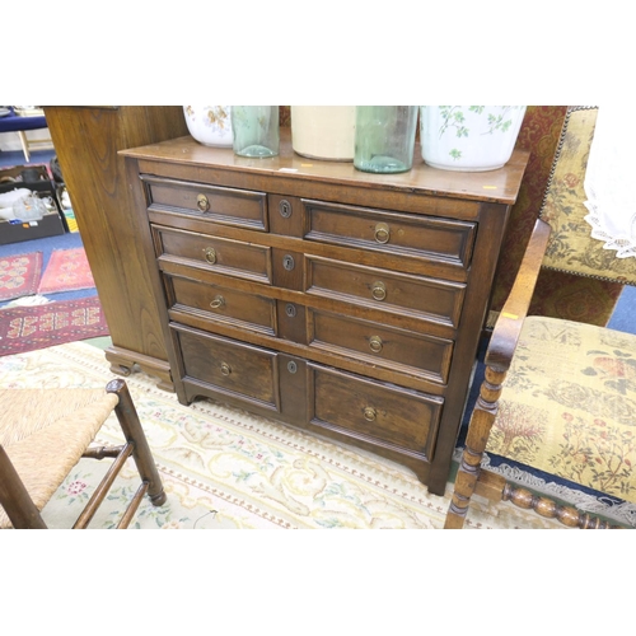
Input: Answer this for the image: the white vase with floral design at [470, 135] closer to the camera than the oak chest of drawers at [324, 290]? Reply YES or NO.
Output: YES
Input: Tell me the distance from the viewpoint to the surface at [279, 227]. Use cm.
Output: 145 centimeters
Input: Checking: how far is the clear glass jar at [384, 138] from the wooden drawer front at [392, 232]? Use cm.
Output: 23 centimeters
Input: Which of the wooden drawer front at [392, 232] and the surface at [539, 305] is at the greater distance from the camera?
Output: the surface at [539, 305]
